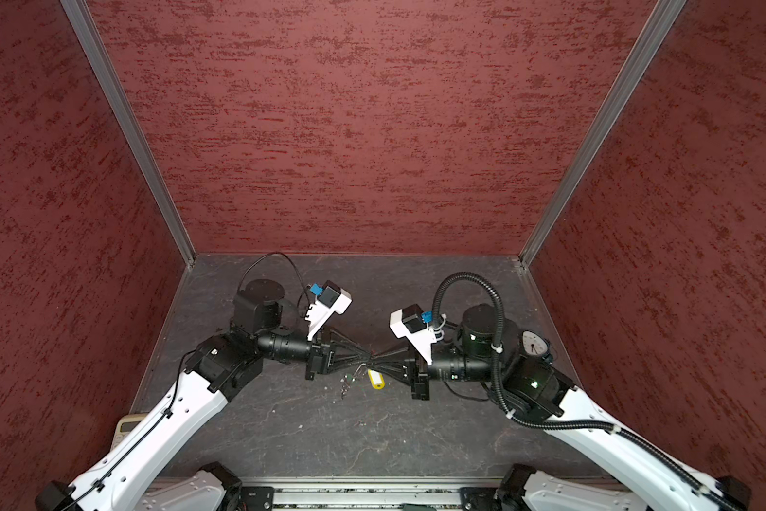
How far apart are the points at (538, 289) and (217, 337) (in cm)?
110.9
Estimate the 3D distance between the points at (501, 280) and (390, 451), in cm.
68.9
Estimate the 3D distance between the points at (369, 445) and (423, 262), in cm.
65.0
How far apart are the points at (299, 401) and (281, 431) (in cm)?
8.5
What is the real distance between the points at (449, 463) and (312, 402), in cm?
35.5
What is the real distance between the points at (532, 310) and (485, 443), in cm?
47.5
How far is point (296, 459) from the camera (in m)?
0.818
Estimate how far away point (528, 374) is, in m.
0.492
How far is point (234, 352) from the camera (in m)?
0.501
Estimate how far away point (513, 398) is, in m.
0.478
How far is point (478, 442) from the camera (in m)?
0.849
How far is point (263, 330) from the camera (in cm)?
52.3
